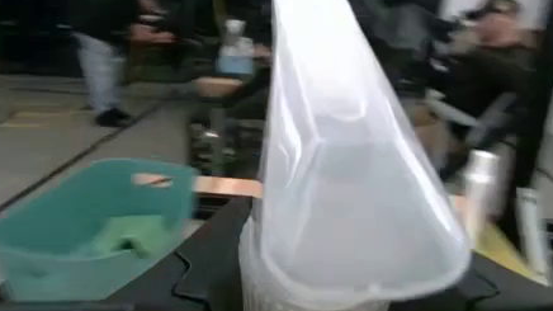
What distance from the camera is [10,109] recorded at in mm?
4394

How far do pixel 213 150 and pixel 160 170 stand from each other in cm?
144.6

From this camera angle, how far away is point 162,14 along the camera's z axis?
467.7 cm

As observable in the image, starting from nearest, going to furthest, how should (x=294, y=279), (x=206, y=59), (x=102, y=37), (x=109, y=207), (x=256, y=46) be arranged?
1. (x=294, y=279)
2. (x=109, y=207)
3. (x=256, y=46)
4. (x=102, y=37)
5. (x=206, y=59)

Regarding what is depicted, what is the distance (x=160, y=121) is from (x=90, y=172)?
148.94 inches

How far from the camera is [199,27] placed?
4.813 m

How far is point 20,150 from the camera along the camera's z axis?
3393mm

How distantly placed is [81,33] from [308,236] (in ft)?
15.350

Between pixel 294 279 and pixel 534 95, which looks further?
pixel 534 95

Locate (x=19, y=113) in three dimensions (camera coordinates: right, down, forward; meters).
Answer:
(-2.742, -0.447, 4.330)

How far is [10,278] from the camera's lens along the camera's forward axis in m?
0.455

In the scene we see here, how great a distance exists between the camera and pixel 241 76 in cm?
212.5

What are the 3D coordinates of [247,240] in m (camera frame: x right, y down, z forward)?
(-0.006, 0.017, 0.084)

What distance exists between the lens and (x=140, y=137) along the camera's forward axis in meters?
3.805

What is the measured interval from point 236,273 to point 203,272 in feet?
0.041

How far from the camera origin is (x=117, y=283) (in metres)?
0.453

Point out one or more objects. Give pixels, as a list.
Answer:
- cup (349, 155)

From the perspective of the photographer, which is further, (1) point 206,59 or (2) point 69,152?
(1) point 206,59
